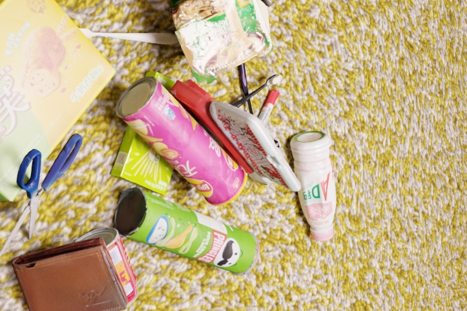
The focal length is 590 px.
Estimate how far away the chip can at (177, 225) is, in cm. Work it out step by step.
Edge pixels: (117, 205), (255, 261)
Real span across the line of sight ≈ 21.8 cm
Span in pixels = √((255 − 117)² + (261 − 205)²) = 149 px
Distance = focal length × real span ÷ span in pixels = 590 × 21.8 ÷ 149 = 86.3 cm
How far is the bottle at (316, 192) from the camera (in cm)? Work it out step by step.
Edge pixels: (310, 131), (318, 241)
Real span across the line of sight ≈ 19.5 cm
Span in pixels = √((318 − 310)² + (241 − 131)²) = 110 px
Distance = focal length × real span ÷ span in pixels = 590 × 19.5 ÷ 110 = 104.6 cm
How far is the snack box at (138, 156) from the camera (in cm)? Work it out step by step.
Edge pixels: (117, 150), (173, 171)
Real span across the line of sight ≈ 8.3 cm
Span in pixels = √((173 − 117)² + (171 − 150)²) = 60 px
Distance = focal length × real span ÷ span in pixels = 590 × 8.3 ÷ 60 = 81.6 cm
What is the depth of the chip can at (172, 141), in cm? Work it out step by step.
Edge pixels: (128, 88), (235, 196)
Real span across the line of sight ≈ 20.8 cm
Span in pixels = √((235 − 128)² + (196 − 88)²) = 152 px
Distance = focal length × real span ÷ span in pixels = 590 × 20.8 ÷ 152 = 80.7 cm
